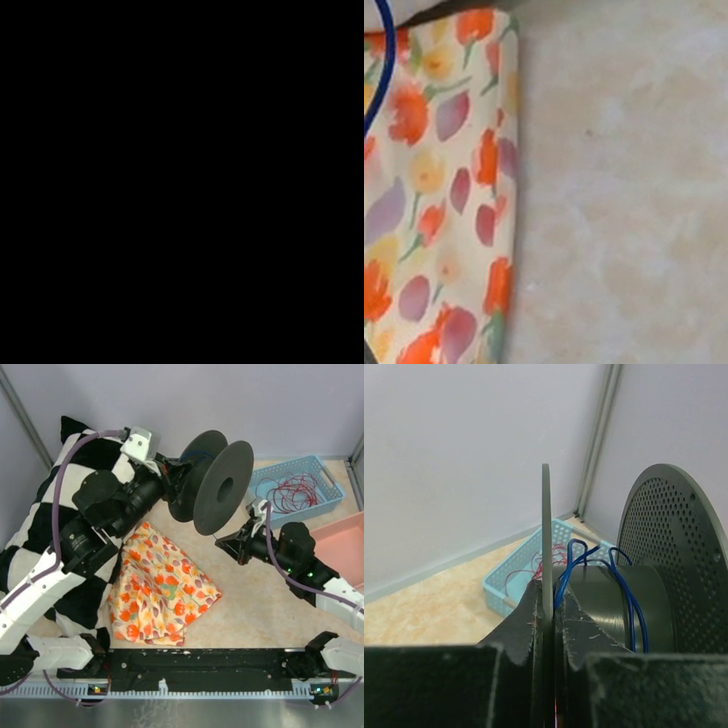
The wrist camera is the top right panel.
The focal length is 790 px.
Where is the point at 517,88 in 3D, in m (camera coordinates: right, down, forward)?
(-0.018, -0.054, 0.472)

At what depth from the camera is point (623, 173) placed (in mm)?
432

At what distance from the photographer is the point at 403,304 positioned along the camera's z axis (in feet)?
1.272

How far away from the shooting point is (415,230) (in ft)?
1.364

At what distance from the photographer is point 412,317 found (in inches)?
14.97

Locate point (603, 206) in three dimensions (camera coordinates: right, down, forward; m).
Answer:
(0.027, 0.013, 0.422)

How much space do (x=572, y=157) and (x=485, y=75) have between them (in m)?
0.066

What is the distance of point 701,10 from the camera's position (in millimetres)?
493

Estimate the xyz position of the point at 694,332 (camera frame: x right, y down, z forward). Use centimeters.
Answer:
(6.5, 6.9, 38.0)

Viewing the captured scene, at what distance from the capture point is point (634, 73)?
470 millimetres

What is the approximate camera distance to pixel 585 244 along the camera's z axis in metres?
0.410

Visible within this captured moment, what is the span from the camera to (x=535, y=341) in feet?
1.251

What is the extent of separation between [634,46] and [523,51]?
63 millimetres

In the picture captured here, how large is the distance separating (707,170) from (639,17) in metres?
0.114

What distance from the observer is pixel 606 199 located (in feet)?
1.391
